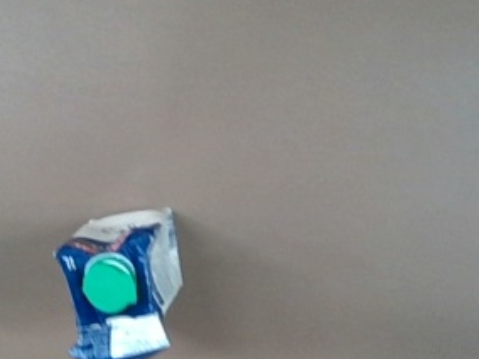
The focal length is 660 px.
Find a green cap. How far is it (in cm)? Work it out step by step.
Position in the image: (110, 282)
Opposite edges: (110, 253), (110, 314)
Apparent size = 314 - 253 = 61 px
Physical size ~ 3.7 cm
Distance = focal length * physical size / apparent size = 660 * 3.7 / 61 = 40.0 cm
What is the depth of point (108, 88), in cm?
56.2
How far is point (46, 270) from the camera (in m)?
0.587
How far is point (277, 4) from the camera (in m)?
0.543
